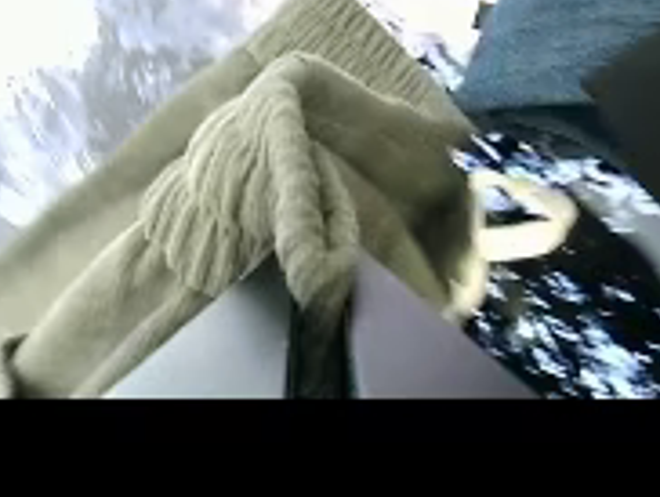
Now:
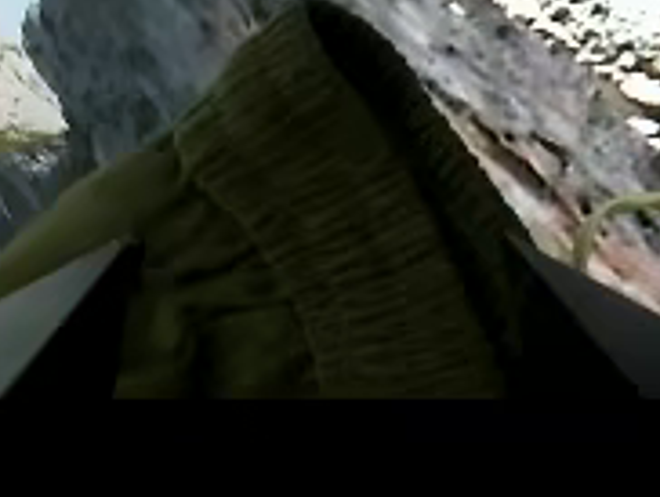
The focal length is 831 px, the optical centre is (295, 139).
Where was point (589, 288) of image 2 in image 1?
on the gripper
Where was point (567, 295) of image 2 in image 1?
on the gripper
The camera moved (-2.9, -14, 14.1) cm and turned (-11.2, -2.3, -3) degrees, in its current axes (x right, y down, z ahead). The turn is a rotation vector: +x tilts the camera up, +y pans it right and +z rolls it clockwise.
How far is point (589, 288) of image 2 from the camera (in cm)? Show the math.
Same point in image 1: it moves with the camera, so can't triangulate
Depth ≈ 16.3 cm
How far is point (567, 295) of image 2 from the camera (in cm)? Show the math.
Same point in image 1: it moves with the camera, so can't triangulate
Depth ≈ 16.0 cm
